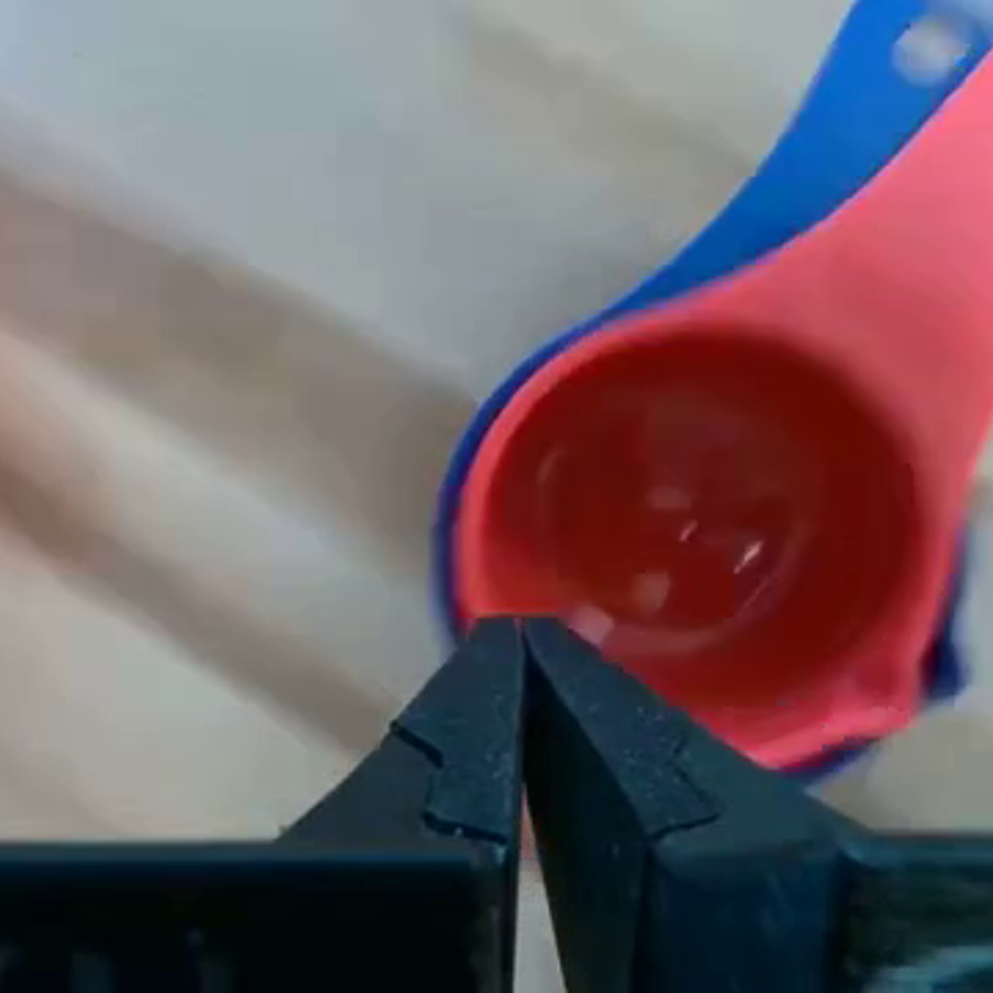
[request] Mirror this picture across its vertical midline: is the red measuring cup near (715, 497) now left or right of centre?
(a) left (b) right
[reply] a
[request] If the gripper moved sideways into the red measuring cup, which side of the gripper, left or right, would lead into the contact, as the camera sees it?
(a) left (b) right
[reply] b
